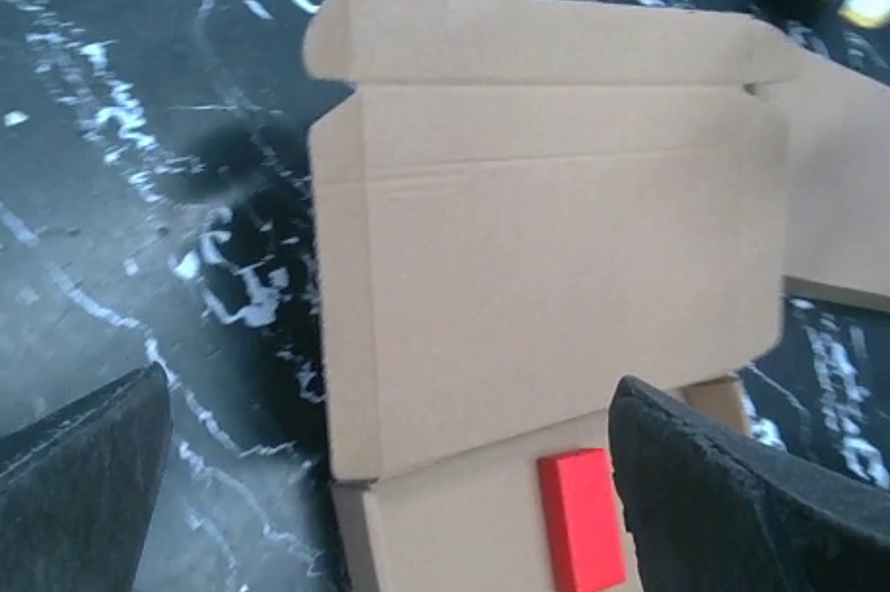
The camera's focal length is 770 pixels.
Left/right direction to push the red block at column 578, row 488 to the cardboard at column 877, row 185: right.
The red block at column 578, row 488 is the target; the vertical direction the cardboard at column 877, row 185 needs to travel in the image is down.
